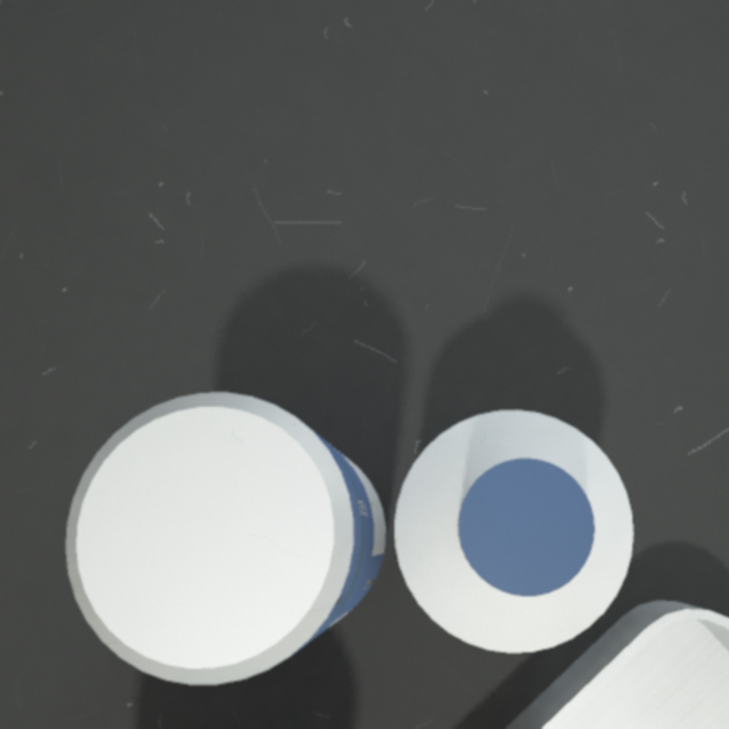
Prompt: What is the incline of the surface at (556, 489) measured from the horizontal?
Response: 0°

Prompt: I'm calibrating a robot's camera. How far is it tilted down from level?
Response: 78°

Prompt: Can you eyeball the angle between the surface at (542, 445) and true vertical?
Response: 35°

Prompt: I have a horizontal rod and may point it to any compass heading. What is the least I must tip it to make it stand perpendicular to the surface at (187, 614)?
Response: 90°

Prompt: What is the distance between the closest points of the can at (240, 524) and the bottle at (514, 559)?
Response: 0.8 cm

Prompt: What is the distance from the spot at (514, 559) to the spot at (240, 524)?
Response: 6.2 cm

